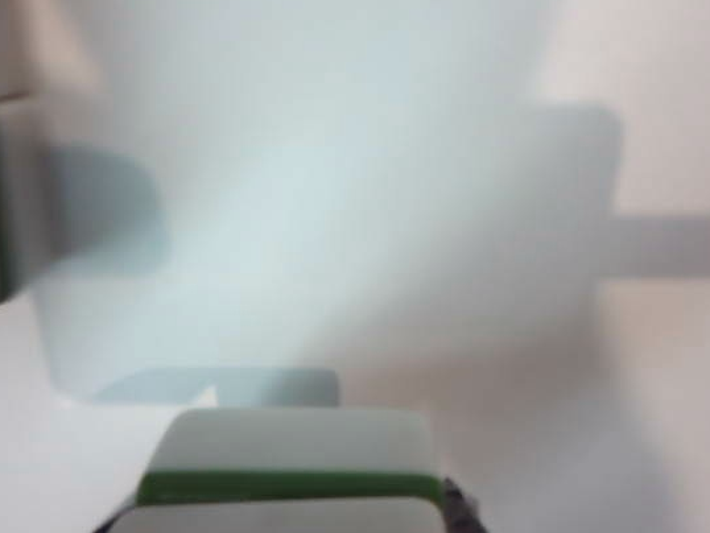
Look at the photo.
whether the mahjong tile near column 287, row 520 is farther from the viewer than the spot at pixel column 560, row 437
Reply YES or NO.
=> NO
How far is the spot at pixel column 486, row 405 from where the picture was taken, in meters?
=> 0.137 meters
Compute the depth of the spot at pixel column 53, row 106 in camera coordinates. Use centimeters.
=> 11.3 centimeters
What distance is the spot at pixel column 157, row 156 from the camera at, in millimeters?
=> 116 millimeters
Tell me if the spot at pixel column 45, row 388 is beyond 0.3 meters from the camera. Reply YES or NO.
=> NO
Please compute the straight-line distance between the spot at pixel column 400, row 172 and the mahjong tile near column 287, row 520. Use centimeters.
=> 6.7 centimeters
